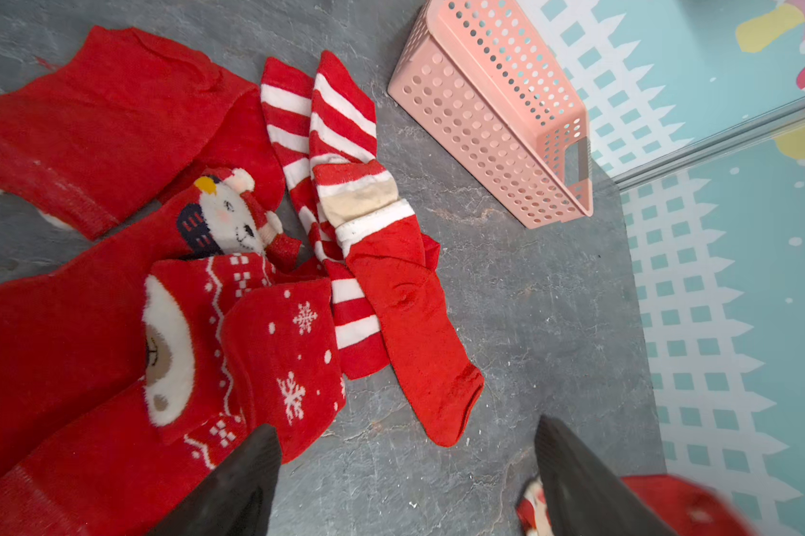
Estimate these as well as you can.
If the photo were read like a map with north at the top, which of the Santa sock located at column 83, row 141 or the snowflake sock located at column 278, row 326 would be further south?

the snowflake sock

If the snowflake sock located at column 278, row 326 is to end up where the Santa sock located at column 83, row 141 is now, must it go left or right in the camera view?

left

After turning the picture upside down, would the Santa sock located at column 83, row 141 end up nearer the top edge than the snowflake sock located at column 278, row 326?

no

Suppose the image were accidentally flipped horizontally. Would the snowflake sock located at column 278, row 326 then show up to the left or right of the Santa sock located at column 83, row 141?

left

